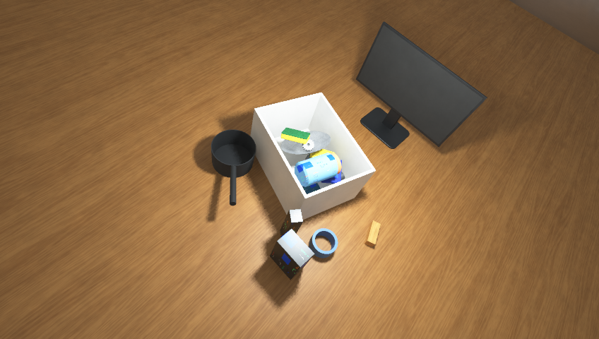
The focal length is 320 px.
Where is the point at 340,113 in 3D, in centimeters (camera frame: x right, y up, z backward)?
(20.4, 27.7, -159.3)

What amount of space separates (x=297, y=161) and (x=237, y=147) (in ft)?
0.847

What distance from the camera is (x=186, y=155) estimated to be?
1284 mm

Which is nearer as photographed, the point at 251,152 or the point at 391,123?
the point at 251,152

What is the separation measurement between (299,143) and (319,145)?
0.092 metres

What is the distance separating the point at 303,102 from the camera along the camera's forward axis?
1.295 m

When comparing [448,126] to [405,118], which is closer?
[448,126]

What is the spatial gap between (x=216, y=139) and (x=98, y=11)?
1.001 metres

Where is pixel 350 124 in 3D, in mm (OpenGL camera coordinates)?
(248, 217, -1567)

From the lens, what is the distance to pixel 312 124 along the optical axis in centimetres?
144.5

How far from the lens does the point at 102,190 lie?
3.729 feet

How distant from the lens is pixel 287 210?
3.986 feet

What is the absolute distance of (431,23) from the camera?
7.378 feet

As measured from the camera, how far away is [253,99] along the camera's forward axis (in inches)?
59.75

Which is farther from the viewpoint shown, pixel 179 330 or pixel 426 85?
pixel 426 85

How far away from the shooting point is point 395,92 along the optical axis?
144.5 cm

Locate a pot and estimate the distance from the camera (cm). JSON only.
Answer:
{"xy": [232, 153], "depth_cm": 132.9}

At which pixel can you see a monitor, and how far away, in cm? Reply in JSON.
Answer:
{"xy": [413, 91], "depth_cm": 138.0}

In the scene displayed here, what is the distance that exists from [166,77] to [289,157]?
0.680 metres

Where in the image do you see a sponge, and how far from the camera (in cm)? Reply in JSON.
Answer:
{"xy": [295, 135], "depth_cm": 119.5}
